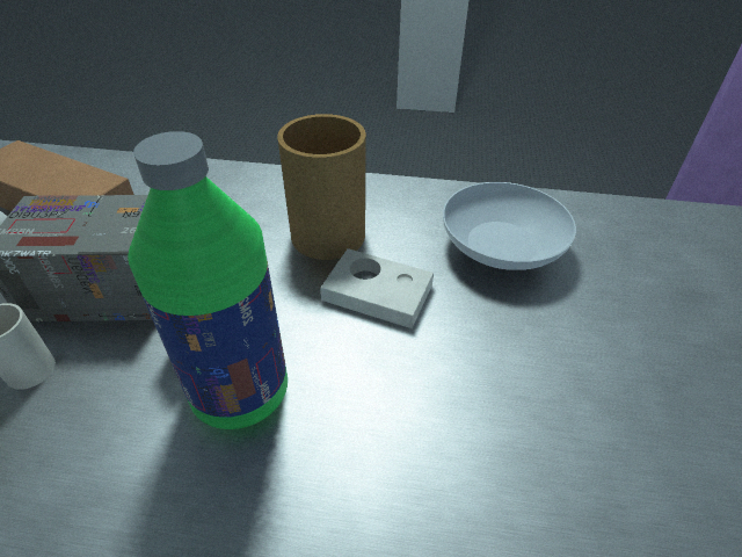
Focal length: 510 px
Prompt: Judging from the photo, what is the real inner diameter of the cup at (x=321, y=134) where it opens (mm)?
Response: 62 mm

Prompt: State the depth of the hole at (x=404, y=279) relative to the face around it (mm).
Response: 3 mm

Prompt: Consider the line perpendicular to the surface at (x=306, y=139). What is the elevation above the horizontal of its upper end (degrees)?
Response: 0°

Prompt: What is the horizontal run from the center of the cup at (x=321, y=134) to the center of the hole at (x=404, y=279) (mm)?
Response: 101 mm

